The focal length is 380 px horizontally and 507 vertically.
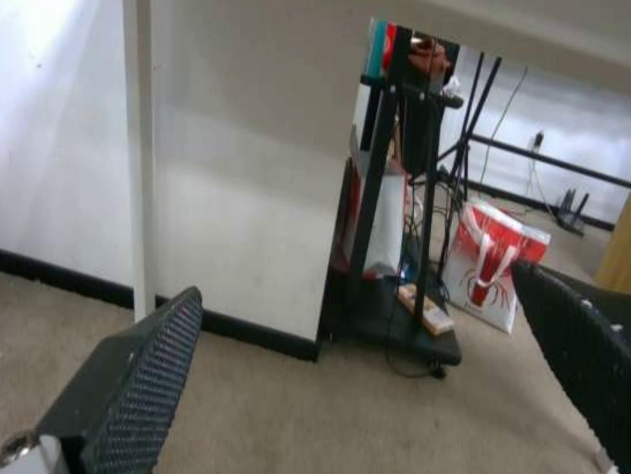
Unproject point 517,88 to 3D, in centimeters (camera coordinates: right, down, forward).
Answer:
(140.8, -77.0, 258.8)

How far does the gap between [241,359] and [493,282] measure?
86.9cm

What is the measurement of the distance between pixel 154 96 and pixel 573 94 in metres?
2.811

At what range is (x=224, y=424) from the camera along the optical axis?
0.775 metres

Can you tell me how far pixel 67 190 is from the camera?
897mm

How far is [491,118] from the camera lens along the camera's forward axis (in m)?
2.671

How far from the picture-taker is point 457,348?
1.031 m

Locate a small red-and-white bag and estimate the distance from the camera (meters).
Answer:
(492, 269), 1.255 meters

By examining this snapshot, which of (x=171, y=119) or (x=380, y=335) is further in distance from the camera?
(x=380, y=335)

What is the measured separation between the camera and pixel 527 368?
1.168 m

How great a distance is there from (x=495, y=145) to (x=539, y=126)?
1.466 ft

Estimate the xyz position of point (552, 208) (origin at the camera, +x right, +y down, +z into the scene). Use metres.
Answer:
(1.794, -0.157, 2.779)

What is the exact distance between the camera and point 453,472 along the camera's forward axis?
80.1cm

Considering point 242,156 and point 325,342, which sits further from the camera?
point 325,342

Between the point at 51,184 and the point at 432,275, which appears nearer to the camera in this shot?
the point at 51,184

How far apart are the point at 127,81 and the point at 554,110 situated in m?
2.816

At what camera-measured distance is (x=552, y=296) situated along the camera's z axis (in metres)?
0.093

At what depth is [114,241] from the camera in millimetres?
927
